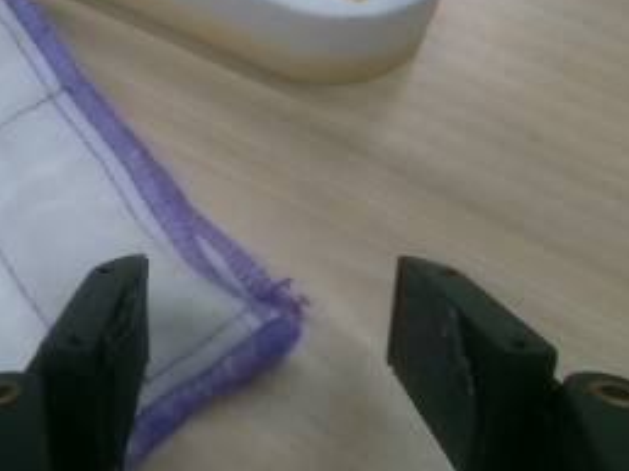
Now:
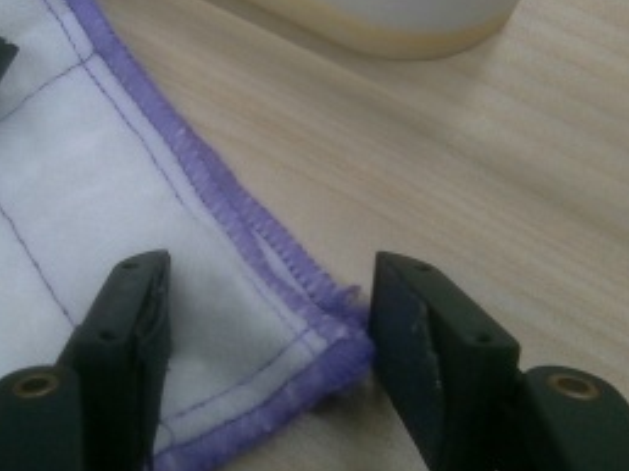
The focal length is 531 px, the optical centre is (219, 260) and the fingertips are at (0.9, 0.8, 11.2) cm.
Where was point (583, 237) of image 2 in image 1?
[480, 228]
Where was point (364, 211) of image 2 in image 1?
[296, 213]
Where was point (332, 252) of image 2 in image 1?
[269, 250]
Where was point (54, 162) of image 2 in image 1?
[26, 182]
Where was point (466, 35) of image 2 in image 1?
[379, 62]
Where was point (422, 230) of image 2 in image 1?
[346, 227]
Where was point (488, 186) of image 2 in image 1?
[401, 188]
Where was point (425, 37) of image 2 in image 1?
[343, 65]
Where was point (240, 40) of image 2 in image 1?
[189, 71]
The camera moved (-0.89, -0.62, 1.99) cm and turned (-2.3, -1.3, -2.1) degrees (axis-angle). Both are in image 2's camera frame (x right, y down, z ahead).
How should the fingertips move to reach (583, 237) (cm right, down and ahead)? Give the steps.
In image 1: (480, 228)
Lens distortion: small
Corrected for the turn = (480, 228) rotated by (2.3, 1.3, 2.1) degrees = (497, 216)
Disparity in x = 497 − 583 = -86 px
Pixels from centre = 497 − 219 = 278 px
Depth = (focal length × move right − pixels from centre × move ahead) / disparity = (531 × (-0.89) − 278 × 1.99) / (-86) = (-472.59 − 553.22) / (-86) = -1025.81 / (-86) = 11.9 cm
Right of the camera = (x − centre x) × depth / focal length = (583 − 219) × 11.9 / 531 = 8.2 cm
Down from the camera = (y − centre y) × depth / focal length = (237 − 260) × 11.9 / 531 = -0.5 cm
From the fingertips = (right, down, depth) − fingertips = (8.2, -0.5, 11.9) − (0.9, 0.8, 11.2) = (7.3, -1.3, 0.7) cm
Between the fingers? no
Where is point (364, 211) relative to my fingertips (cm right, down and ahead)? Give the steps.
In image 1: (296, 213)
Lens distortion: small
Corrected for the turn = (296, 213) rotated by (2.3, 1.3, 2.1) degrees = (311, 194)
Disparity in x = 311 − 364 = -53 px
Pixels from centre = 311 − 219 = 92 px
Depth = (focal length × move right − pixels from centre × move ahead) / disparity = (531 × (-0.89) − 92 × 1.99) / (-53) = (-472.59 − 183.08) / (-53) = -655.67 / (-53) = 12.4 cm
Right of the camera = (x − centre x) × depth / focal length = (364 − 219) × 12.4 / 531 = 3.4 cm
Down from the camera = (y − centre y) × depth / focal length = (211 − 260) × 12.4 / 531 = -1.1 cm
From the fingertips = (right, down, depth) − fingertips = (3.4, -1.1, 12.4) − (0.9, 0.8, 11.2) = (2.5, -1.9, 1.2) cm
Between the fingers? no
